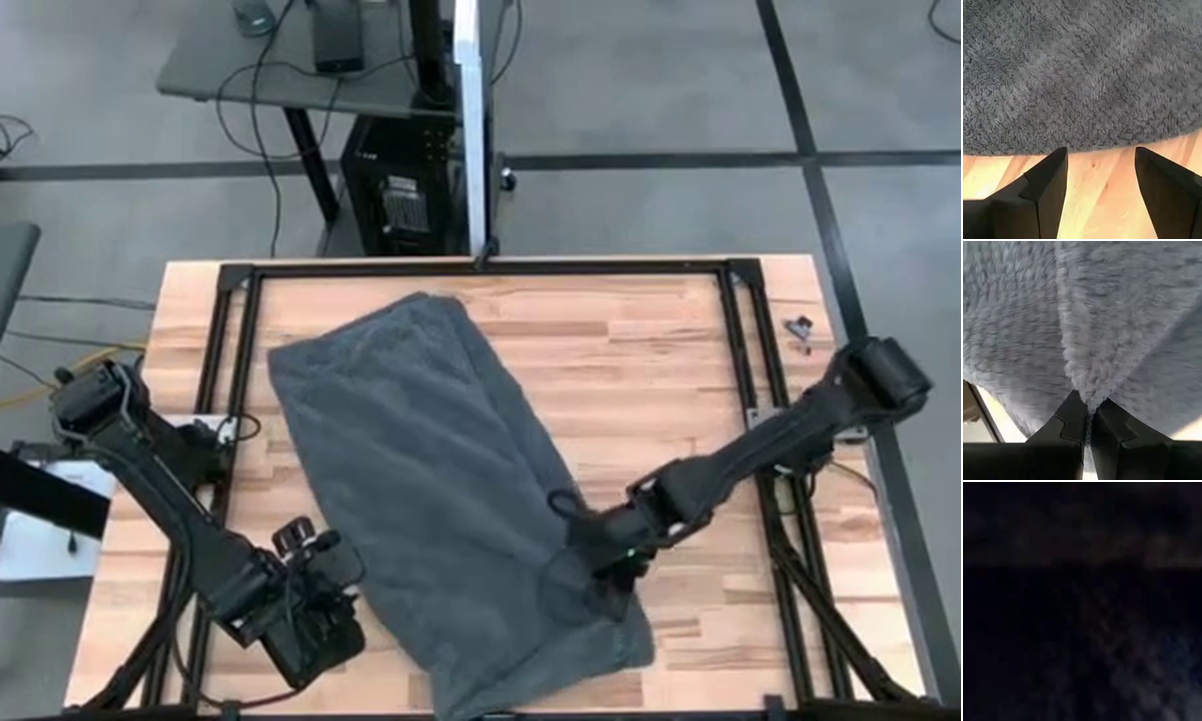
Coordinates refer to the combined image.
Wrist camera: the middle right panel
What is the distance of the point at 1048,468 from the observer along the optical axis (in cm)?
3.5

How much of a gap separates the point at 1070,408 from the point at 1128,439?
0.088 feet

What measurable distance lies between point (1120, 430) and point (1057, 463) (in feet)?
0.11

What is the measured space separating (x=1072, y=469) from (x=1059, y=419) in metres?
0.04

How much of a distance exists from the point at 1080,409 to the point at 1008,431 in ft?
0.56

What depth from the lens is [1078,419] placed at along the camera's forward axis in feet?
0.23

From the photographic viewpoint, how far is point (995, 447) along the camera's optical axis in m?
0.03

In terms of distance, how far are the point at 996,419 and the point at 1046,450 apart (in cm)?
21.6

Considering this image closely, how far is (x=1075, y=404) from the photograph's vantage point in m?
0.08

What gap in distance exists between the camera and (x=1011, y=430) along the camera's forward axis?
22.0cm

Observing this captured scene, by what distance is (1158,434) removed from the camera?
64mm

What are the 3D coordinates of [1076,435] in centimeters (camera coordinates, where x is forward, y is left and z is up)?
(6.1, 0.2, -2.1)

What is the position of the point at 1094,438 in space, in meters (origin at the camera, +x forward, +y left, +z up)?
(0.085, -0.005, -0.031)

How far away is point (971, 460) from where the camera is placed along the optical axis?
0.03 metres

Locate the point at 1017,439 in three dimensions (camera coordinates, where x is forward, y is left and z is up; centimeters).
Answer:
(21.9, 6.8, -8.2)

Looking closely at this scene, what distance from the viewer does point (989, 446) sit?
0.03 meters

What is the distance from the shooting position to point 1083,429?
0.07 meters
